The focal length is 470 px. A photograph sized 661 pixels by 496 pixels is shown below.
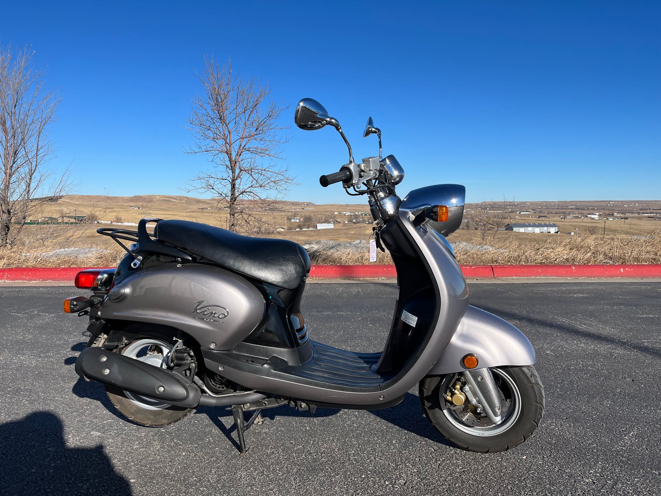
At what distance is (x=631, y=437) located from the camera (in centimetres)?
279

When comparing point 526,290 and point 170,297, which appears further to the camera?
point 526,290

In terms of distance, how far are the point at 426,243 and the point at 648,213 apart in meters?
59.9

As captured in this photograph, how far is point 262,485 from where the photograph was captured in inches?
91.7

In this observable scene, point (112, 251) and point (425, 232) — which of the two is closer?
point (425, 232)

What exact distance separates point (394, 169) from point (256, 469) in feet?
5.94

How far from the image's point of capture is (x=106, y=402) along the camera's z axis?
10.9 feet

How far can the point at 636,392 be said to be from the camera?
137 inches

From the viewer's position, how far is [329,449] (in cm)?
268

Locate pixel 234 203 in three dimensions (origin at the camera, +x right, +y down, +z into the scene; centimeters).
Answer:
(-213, -99, 1048)

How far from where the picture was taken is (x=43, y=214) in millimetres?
12141

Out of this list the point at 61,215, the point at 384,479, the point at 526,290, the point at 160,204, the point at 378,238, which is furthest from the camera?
the point at 160,204

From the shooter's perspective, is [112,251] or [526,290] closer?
[526,290]

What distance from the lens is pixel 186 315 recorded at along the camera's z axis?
8.35ft

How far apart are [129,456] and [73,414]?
767 millimetres

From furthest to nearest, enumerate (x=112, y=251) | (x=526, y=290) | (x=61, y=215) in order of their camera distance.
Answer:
(x=61, y=215) → (x=112, y=251) → (x=526, y=290)

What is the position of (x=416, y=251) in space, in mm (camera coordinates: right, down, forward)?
(467, 18, 2590)

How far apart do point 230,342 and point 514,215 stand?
5590 cm

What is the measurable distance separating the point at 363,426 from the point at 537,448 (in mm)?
1009

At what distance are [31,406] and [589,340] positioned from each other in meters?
4.95

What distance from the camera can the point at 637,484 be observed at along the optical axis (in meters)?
2.31

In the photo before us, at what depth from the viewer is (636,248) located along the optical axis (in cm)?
1041

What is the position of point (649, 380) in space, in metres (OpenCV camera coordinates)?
(2.50, 1.04, 3.72)
